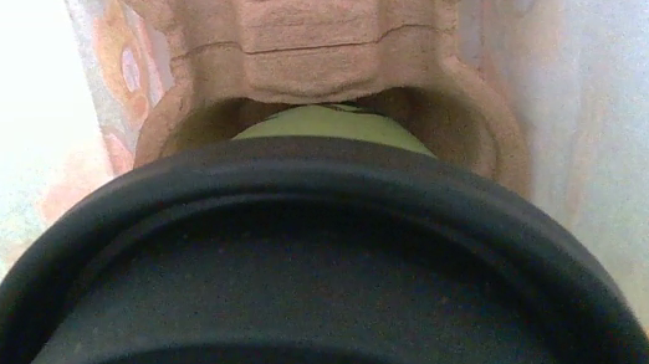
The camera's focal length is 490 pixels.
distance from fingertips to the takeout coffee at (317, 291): 0.05 m
